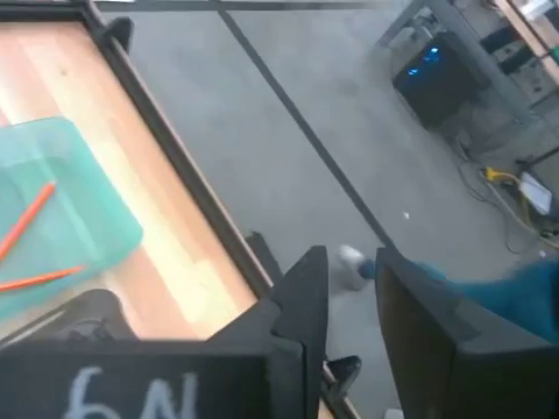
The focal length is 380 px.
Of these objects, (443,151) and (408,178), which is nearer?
(408,178)

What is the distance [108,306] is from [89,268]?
0.07 meters

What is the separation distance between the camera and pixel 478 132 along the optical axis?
294.7 cm

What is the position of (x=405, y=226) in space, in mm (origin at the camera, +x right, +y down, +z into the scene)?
(745, 99, 2160)

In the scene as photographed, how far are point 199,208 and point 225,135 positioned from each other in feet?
4.32

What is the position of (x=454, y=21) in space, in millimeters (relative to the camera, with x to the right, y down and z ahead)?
(1265, -1359, 2588)

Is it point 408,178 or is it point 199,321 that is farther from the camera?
point 408,178

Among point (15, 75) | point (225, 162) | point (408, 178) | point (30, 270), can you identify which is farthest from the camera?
point (408, 178)

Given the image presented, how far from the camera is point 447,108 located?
2670 millimetres

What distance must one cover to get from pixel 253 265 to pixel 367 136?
200.4 centimetres

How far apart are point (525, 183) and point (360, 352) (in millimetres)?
2279

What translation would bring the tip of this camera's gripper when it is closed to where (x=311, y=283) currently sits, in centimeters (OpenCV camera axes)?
(-1.4, -0.2, -2.8)

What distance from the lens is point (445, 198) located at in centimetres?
248.9

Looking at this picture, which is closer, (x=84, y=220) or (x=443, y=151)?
(x=84, y=220)

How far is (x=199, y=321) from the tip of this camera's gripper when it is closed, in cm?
43.3

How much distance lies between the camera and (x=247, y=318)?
67 millimetres

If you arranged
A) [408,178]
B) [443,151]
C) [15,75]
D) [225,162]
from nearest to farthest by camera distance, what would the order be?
[15,75] < [225,162] < [408,178] < [443,151]

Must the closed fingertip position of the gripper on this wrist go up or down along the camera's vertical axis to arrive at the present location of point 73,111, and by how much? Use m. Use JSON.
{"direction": "up", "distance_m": 0.157}

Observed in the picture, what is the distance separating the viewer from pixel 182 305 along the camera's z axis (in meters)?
0.50

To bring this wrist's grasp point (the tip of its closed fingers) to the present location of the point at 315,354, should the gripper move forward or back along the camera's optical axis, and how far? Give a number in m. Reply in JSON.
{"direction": "back", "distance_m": 0.028}

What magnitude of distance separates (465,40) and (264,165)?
1830mm

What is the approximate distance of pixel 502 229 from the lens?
2671 millimetres

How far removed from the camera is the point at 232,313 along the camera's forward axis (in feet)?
1.73

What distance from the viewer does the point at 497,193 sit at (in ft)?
9.49

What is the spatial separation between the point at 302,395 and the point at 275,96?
7.161ft

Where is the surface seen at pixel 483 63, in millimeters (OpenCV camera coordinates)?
(1441, -1032, 2514)

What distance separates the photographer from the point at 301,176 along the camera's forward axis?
195.1 centimetres
